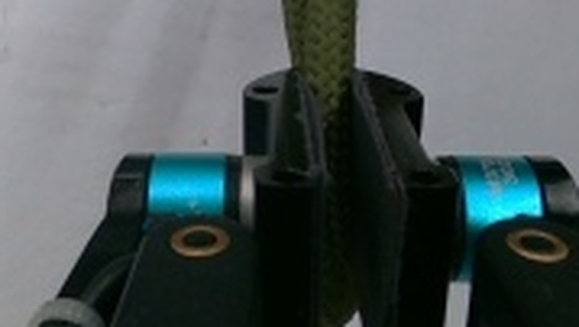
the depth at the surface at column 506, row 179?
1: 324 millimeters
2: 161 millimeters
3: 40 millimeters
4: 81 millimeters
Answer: 4
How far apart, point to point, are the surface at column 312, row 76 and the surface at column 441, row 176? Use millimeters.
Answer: 24 millimeters
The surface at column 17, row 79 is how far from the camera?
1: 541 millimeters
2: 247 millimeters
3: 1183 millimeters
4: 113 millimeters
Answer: 2
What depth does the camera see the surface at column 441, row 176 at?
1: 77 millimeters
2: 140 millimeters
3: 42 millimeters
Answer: 1
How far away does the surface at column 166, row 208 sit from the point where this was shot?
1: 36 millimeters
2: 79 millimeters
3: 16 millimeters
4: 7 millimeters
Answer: 2
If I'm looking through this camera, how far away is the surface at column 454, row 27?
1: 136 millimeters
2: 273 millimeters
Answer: 2
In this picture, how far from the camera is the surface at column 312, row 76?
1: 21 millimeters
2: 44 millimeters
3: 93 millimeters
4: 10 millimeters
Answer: 3
